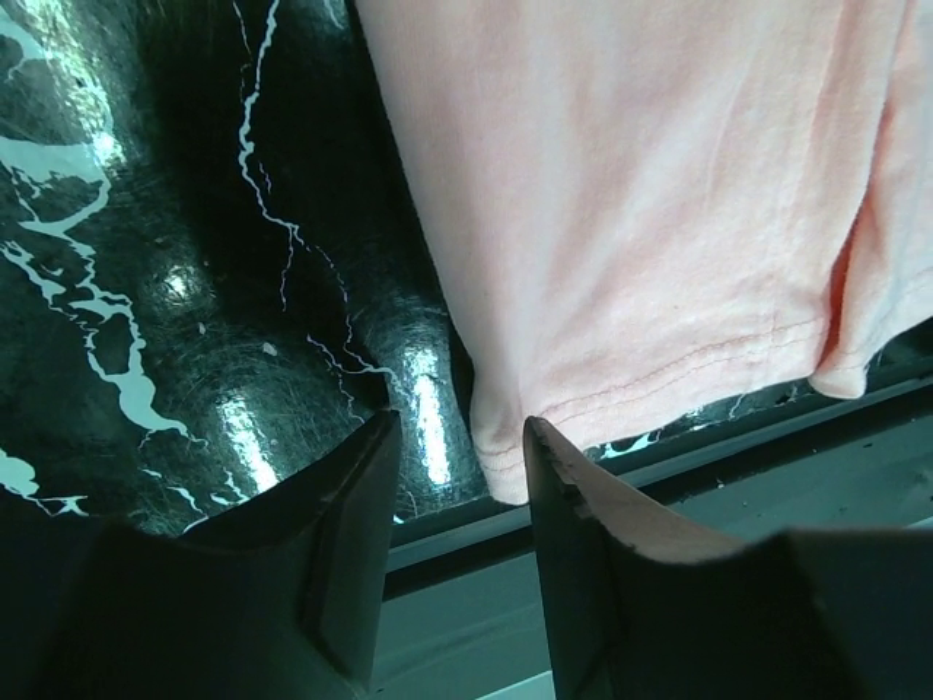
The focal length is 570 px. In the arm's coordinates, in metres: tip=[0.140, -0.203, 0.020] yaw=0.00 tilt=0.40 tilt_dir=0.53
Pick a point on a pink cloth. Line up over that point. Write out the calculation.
Pink cloth: at (672, 196)
Spot straight below the gripper: (446, 397)
Offset right in the image ≈ 0.055 m
Offset up in the image ≈ 0.055 m
Image right, in the arm's axes = (cos(yaw), sin(yaw)) = (cos(0.00), sin(0.00)) = (1.000, 0.000)
Image up, in the arm's axes = (-sin(yaw), cos(yaw)) = (0.000, 1.000)
Move = offset right × image right + offset up × image up = 0.055 × (1.000, 0.000) + 0.055 × (0.000, 1.000) = (0.055, 0.055) m
Target = tip + move = (0.140, -0.203) + (0.055, 0.055) = (0.195, -0.148) m
Length of the move = √(0.055² + 0.055²) = 0.078 m
Lined up already (within 0.02 m)? 0.078 ≥ 0.02, so no
